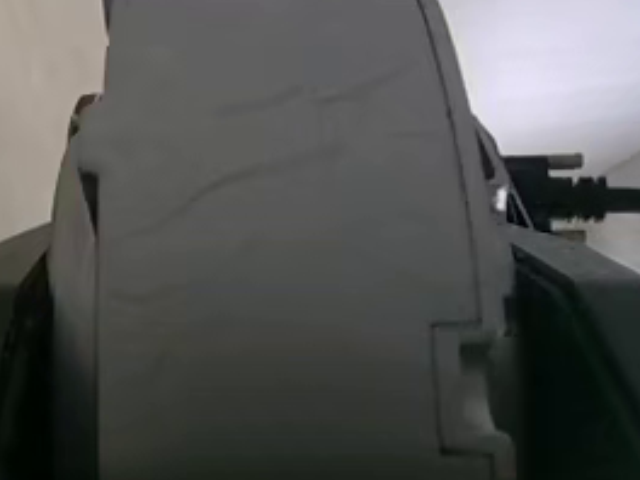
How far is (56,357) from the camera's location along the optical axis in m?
0.078

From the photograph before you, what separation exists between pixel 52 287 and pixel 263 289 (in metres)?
0.022

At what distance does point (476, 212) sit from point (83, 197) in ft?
0.105

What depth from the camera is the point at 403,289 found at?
0.246 feet

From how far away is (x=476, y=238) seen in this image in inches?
3.08

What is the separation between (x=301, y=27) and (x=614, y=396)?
0.044 metres

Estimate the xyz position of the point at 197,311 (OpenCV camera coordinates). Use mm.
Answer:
(-9, 5, 72)

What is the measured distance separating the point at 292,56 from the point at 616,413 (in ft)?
0.136

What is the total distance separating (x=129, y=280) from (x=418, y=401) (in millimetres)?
23

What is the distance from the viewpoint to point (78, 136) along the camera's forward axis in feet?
0.262

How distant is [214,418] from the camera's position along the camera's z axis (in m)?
0.069

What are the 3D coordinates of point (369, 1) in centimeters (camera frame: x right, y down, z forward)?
(0.5, -2.4, 9.6)

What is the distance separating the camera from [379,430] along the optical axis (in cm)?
7.1

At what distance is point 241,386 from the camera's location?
70 millimetres

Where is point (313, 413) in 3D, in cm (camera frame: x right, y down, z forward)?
(-0.1, 1.2, 7.1)

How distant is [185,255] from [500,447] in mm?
27

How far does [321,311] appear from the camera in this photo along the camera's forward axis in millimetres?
73

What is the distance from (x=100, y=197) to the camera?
0.076 metres
